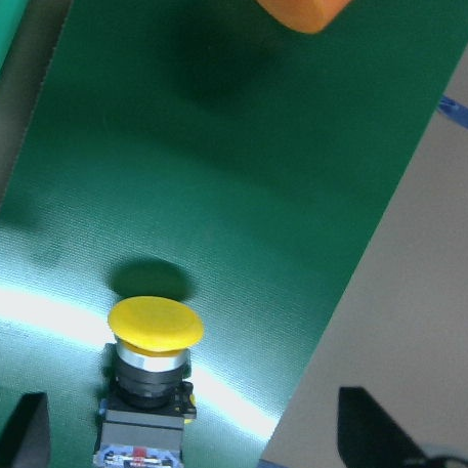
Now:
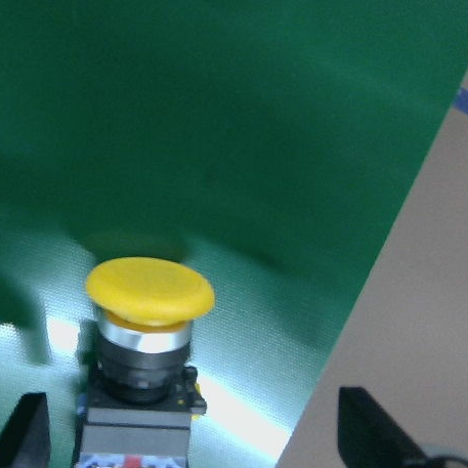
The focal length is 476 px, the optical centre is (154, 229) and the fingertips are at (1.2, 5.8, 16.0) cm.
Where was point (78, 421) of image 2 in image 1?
[100, 419]
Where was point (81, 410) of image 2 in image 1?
[102, 411]
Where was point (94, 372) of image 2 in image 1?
[113, 383]
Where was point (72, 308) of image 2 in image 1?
[98, 333]
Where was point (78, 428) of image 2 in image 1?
[99, 424]
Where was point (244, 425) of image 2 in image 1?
[239, 414]
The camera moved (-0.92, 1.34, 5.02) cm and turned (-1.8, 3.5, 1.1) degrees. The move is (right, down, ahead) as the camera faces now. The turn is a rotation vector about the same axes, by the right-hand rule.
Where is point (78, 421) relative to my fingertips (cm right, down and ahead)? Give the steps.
In image 1: (100, 419)
Lens distortion: small
Without the rotation = (100, 419) rotated by (1.8, -3.5, -1.1) degrees = (75, 405)
Disparity in y = 405 − 421 = -16 px
Pixels from centre = 405 − 229 = 176 px
Depth = (focal length × move down − pixels from centre × move ahead) / disparity = (476 × 1.34 − 176 × 5.02) / (-16) = (637.84 − 883.52) / (-16) = -245.68 / (-16) = 15.4 cm
Right of the camera = (x − centre x) × depth / focal length = (78 − 154) × 15.4 / 476 = -2.5 cm
Down from the camera = (y − centre y) × depth / focal length = (421 − 229) × 15.4 / 476 = 6.2 cm
Offset = (right, down, depth) − fingertips = (-2.5, 6.2, 15.4) − (1.2, 5.8, 16.0) = (-3.7, 0.4, -0.6) cm
Between the fingers? maybe
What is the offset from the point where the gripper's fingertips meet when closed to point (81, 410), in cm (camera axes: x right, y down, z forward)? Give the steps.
In image 1: (102, 411)
Lens distortion: small
Without the rotation = (102, 411) rotated by (1.8, -3.5, -1.1) degrees = (76, 397)
Disparity in y = 397 − 410 = -13 px
Pixels from centre = 397 − 229 = 168 px
Depth = (focal length × move down − pixels from centre × move ahead) / disparity = (476 × 1.34 − 168 × 5.02) / (-13) = (637.84 − 843.36) / (-13) = -205.52 / (-13) = 15.8 cm
Right of the camera = (x − centre x) × depth / focal length = (81 − 154) × 15.8 / 476 = -2.4 cm
Down from the camera = (y − centre y) × depth / focal length = (410 − 229) × 15.8 / 476 = 6.0 cm
Offset = (right, down, depth) − fingertips = (-2.4, 6.0, 15.8) − (1.2, 5.8, 16.0) = (-3.6, 0.2, -0.2) cm
Between the fingers? maybe
